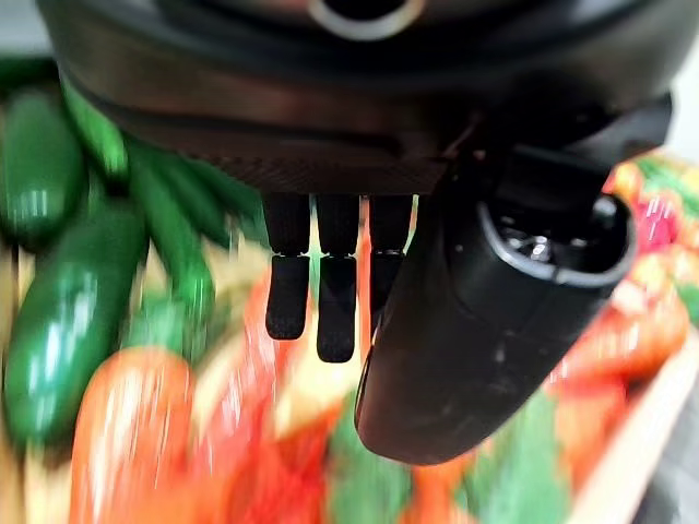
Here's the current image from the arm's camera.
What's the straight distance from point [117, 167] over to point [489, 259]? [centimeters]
I get 29.8 cm.
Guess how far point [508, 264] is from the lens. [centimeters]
Around 4.8 cm.
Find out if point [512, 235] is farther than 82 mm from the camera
no
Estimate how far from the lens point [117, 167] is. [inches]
About 9.8 in from the camera.
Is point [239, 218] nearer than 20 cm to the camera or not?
no
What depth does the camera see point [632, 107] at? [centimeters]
Roughly 4.8 cm.
